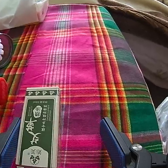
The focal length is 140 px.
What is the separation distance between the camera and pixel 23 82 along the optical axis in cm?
16.0

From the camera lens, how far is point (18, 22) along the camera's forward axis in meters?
0.220

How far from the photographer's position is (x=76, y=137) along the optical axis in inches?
4.87

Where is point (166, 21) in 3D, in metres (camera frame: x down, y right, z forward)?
(-0.192, 0.268, 0.351)

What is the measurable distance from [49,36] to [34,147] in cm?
18.5

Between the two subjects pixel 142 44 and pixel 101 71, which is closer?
pixel 101 71

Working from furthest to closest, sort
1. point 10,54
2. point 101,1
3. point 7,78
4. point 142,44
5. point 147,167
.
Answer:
point 101,1
point 142,44
point 10,54
point 7,78
point 147,167

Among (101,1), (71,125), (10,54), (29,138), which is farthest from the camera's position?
(101,1)

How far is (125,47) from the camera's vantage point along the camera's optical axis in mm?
210

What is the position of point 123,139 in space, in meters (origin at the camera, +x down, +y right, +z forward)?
(0.036, 0.027, 0.086)

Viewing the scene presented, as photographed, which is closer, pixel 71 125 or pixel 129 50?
pixel 71 125

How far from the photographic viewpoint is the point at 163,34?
0.348 m

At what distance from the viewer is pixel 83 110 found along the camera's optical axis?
141 millimetres

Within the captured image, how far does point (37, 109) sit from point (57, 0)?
1.572 feet

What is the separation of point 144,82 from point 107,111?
70 mm

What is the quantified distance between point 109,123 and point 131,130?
0.039 metres

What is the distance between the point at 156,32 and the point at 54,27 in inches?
11.65

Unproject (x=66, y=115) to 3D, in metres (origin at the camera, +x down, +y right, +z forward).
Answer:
(0.031, -0.017, 0.137)

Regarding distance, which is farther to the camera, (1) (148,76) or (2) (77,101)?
(1) (148,76)

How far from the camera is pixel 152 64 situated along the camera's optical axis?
41.5cm

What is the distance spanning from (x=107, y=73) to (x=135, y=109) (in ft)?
0.185

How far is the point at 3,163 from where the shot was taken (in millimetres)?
59

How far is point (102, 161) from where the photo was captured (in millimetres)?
110
